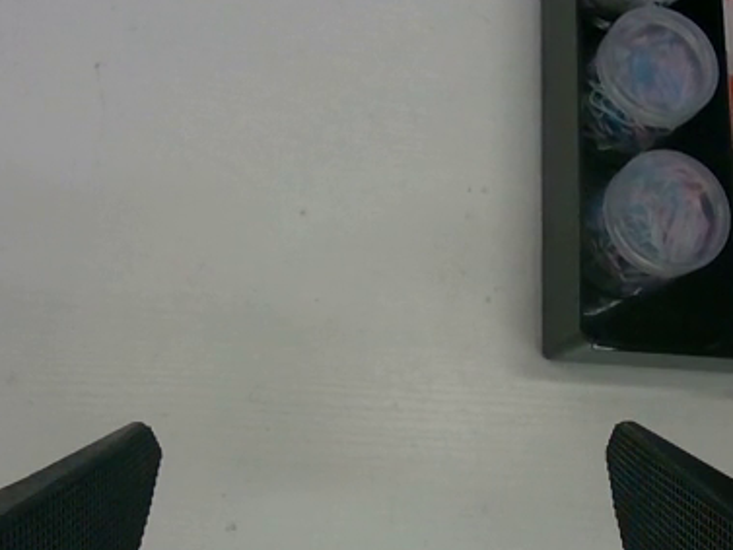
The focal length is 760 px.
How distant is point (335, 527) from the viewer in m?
0.340

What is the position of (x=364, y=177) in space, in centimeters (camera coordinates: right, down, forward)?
(0.0, -4.8, 38.9)

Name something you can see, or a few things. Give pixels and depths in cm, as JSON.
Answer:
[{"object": "orange pen", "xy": [732, 14], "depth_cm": 43.2}, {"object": "tray", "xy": [558, 133], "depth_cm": 37.8}]

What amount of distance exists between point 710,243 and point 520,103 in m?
0.127

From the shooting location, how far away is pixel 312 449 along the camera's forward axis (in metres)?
0.349

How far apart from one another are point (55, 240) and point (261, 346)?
0.351 ft

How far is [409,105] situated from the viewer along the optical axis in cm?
40.4

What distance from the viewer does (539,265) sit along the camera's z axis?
38.7 centimetres

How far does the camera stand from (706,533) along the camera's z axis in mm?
95

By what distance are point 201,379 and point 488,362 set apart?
0.452 ft

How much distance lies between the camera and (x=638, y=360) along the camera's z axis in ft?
1.169

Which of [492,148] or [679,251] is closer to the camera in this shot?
[679,251]

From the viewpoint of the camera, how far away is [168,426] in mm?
344

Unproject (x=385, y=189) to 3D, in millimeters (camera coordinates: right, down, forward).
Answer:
(10, -42, 389)

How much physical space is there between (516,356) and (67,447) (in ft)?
0.699

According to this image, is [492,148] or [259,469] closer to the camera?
[259,469]

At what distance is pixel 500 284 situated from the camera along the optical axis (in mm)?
382
